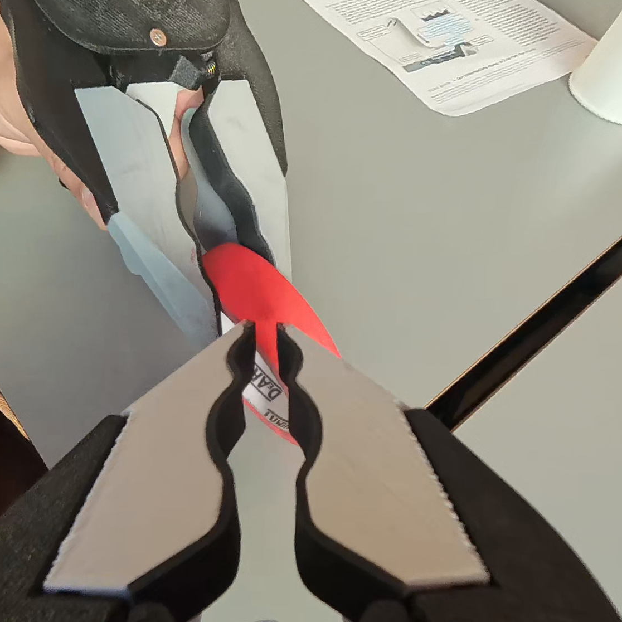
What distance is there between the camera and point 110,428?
0.280ft

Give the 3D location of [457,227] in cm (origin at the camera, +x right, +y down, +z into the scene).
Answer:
(10.0, -5.3, 33.9)

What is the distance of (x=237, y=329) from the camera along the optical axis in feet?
0.42

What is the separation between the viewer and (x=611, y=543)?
0.741 ft

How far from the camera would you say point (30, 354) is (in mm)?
241

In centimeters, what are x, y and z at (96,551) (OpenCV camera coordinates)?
(-3.2, 3.7, 6.0)

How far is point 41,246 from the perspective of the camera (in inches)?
11.20

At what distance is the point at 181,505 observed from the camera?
69 millimetres

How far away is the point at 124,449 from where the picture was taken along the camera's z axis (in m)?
0.08

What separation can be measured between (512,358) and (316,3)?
1.315 ft

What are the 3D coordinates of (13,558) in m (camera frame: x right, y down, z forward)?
(-0.044, 0.037, 0.058)

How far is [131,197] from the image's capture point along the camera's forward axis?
0.509 feet

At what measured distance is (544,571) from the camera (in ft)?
0.21
